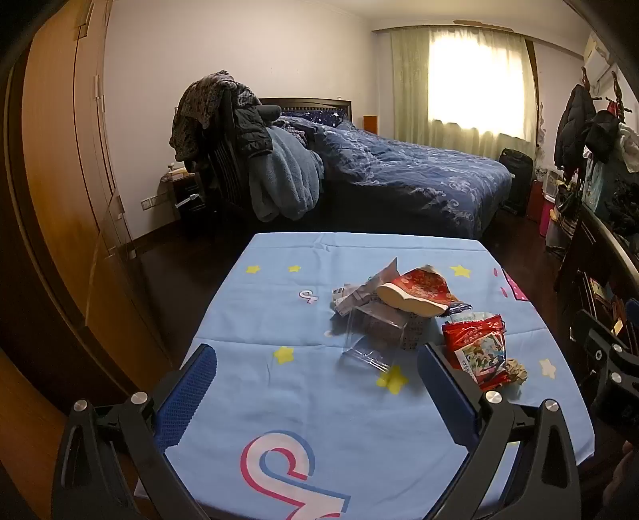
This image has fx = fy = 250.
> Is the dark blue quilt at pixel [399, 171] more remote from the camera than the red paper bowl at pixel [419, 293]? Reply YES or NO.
YES
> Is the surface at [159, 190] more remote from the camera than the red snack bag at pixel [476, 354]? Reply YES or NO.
YES
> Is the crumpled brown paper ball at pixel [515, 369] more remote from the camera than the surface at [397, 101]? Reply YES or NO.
NO
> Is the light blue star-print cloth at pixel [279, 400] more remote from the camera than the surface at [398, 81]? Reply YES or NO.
NO
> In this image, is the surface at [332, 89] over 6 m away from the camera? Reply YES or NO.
NO
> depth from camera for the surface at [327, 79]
91.0 in
